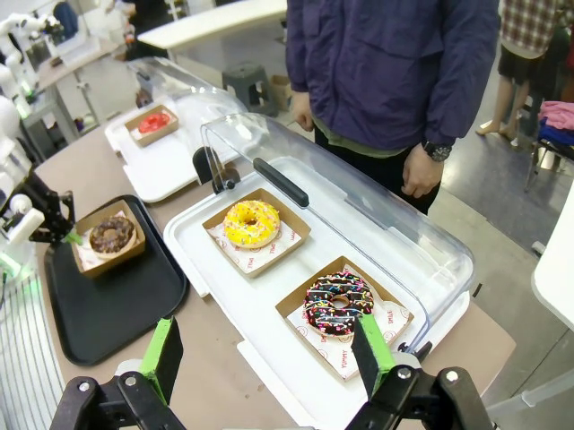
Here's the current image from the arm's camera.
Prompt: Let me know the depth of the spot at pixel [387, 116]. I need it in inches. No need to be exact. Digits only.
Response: 21

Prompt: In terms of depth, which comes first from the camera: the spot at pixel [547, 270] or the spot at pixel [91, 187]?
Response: spot at pixel [547, 270]

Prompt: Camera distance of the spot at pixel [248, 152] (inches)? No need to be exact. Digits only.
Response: 16

